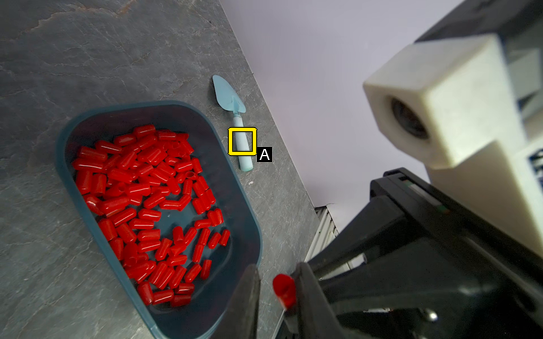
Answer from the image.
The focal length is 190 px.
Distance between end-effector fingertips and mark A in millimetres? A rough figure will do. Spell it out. three hundred three millimetres
